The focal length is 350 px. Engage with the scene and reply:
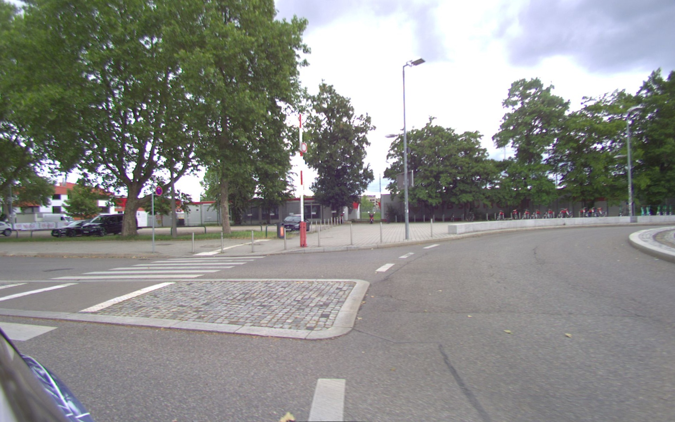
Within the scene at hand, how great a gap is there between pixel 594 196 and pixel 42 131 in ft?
152

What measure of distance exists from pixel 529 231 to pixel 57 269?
24.9m

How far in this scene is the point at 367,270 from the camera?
9601 mm

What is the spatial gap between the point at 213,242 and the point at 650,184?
41.2 m

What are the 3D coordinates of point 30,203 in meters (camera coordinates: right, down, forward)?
(-46.71, -0.94, 54.18)

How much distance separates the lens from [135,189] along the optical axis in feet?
85.4

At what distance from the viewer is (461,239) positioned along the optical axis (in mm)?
17885

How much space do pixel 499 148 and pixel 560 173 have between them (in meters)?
7.00

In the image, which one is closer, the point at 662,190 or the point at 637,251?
the point at 637,251

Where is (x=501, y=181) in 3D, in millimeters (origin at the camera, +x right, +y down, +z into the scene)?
(17593, -2901, 36565)

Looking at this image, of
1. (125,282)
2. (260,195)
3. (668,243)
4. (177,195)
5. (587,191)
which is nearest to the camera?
(125,282)

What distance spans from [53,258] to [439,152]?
32894 mm

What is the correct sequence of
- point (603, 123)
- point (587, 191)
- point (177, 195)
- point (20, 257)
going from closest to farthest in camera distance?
point (20, 257), point (177, 195), point (603, 123), point (587, 191)

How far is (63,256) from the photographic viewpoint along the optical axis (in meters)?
16.6

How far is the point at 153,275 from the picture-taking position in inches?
398

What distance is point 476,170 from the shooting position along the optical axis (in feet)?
117

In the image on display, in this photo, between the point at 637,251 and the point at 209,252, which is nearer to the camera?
the point at 637,251

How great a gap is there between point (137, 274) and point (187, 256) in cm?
551

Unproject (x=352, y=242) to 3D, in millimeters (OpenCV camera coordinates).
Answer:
(1058, 1718, 18851)

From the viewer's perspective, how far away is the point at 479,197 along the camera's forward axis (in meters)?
36.7

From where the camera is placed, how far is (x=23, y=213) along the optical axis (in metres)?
57.3

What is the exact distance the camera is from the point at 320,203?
42.0 metres

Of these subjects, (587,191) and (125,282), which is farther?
(587,191)
